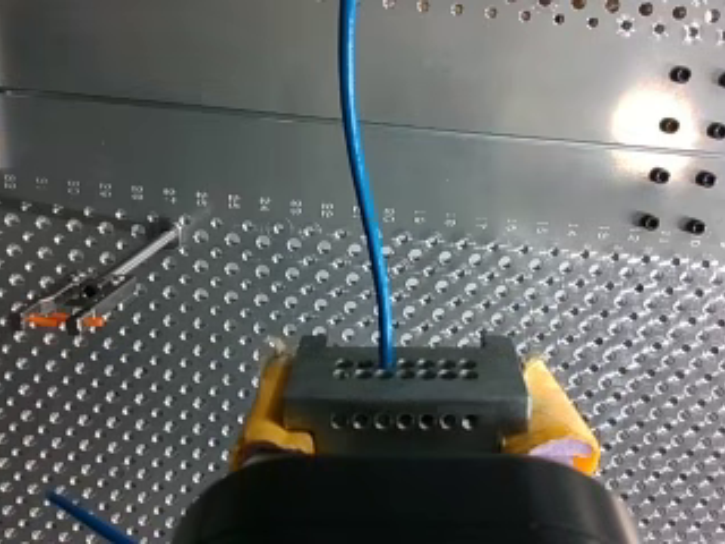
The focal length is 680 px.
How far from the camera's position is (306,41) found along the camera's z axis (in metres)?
0.412

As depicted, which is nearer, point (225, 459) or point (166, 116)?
point (166, 116)

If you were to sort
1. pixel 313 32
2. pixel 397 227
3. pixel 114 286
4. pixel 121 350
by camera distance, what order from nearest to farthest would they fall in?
pixel 114 286 < pixel 313 32 < pixel 397 227 < pixel 121 350

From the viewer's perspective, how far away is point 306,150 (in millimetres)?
431

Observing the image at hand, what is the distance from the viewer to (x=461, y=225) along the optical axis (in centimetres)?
44.0

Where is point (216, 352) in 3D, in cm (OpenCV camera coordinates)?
(-10.0, 5.5, 47.1)

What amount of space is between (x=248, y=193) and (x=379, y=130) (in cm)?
9.3

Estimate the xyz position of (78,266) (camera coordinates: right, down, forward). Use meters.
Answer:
(-0.186, -0.003, 0.458)

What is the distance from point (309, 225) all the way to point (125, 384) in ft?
0.569

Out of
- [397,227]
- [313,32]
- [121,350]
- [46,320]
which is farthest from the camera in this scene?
[121,350]

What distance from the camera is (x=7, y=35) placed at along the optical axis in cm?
41.9

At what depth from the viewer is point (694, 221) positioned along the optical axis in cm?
43.0

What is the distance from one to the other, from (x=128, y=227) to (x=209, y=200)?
0.057 metres

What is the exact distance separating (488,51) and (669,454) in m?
0.310

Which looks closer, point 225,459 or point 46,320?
point 46,320

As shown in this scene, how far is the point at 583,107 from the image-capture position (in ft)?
1.363

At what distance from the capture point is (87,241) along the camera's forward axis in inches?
17.85

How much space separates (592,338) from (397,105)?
0.204 metres

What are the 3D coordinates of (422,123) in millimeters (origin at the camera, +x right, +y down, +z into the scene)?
(37, -92, 423)

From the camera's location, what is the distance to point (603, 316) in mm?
456

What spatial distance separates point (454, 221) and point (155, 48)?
209mm

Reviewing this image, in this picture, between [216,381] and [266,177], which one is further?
[216,381]

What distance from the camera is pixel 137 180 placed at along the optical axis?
17.33 inches
